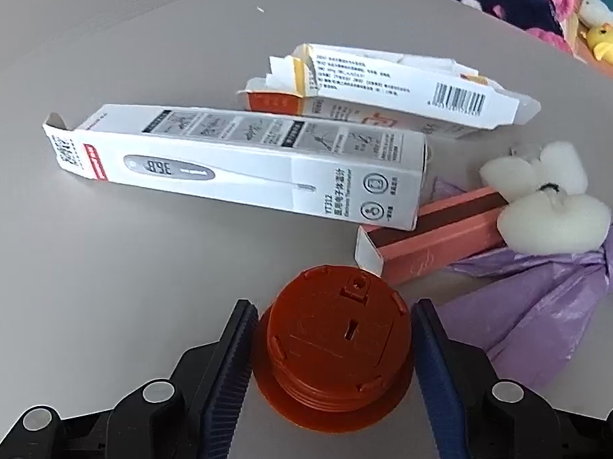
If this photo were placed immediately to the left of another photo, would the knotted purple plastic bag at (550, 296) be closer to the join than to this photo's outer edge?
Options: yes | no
yes
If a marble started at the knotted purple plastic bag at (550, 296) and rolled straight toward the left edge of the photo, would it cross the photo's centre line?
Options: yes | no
yes
